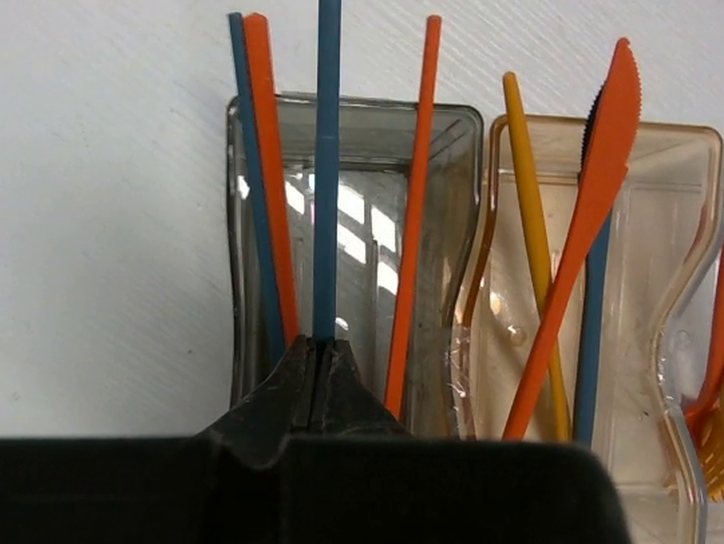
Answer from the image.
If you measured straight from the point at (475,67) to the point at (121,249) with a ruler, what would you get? Straight line: 17.2cm.
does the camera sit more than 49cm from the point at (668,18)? No
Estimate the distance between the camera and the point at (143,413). The point at (143,413) sits about 21.9cm away.
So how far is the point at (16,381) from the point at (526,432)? Estimated: 22.0cm.
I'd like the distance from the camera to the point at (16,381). Close to 21.2cm.
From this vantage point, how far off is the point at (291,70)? Roughly 22.5cm from the viewpoint.
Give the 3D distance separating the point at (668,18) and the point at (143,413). About 29.3cm, straight-line.
